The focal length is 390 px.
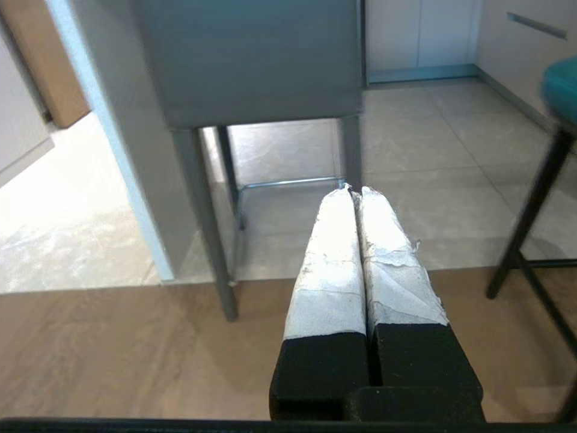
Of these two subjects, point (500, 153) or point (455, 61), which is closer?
point (500, 153)

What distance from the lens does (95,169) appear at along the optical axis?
1963mm

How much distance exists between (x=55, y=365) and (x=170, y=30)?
86.0cm

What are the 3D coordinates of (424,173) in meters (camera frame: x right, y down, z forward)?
(0.568, -0.179, 1.575)

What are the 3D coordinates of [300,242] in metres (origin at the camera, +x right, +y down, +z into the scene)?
(0.042, 0.087, 1.289)

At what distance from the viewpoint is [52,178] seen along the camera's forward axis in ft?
6.266

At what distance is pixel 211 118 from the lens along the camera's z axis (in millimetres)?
754

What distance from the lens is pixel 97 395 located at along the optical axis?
0.925m

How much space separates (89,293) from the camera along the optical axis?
1209 mm

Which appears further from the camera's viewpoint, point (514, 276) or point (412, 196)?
point (412, 196)

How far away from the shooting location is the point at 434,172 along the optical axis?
1575 millimetres

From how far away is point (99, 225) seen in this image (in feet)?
4.971

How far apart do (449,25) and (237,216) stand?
77.81 inches

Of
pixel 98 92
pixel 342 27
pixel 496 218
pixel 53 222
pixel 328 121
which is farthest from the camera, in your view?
pixel 328 121

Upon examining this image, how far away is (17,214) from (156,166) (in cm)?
89.2

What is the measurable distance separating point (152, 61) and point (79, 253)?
926 millimetres

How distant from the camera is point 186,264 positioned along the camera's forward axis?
1267 mm

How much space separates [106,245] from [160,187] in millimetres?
403

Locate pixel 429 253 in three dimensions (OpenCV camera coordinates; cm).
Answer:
(44.0, 11.5, 117.5)

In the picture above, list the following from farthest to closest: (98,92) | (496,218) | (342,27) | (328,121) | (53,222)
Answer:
(328,121), (53,222), (496,218), (98,92), (342,27)

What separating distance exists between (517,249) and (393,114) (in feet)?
4.660

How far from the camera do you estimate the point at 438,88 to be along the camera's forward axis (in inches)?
94.96

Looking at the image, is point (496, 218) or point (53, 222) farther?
point (53, 222)
